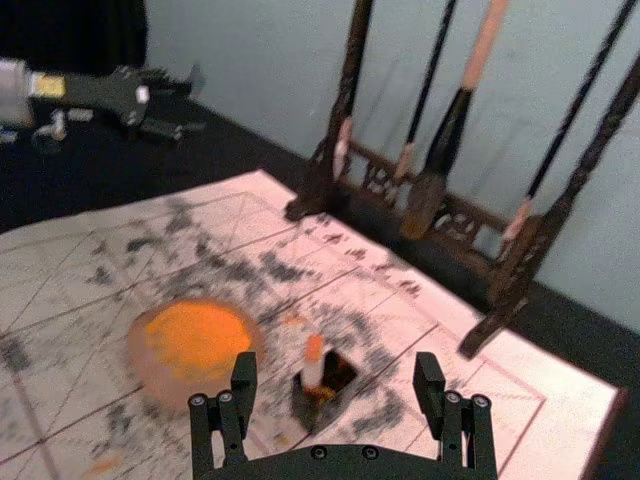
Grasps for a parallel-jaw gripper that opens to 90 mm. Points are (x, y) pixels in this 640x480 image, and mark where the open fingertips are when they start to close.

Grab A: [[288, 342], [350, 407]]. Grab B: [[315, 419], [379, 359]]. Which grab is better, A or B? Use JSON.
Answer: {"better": "A", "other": "slips"}

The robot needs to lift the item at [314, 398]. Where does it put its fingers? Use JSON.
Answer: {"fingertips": [[276, 374], [382, 360]]}

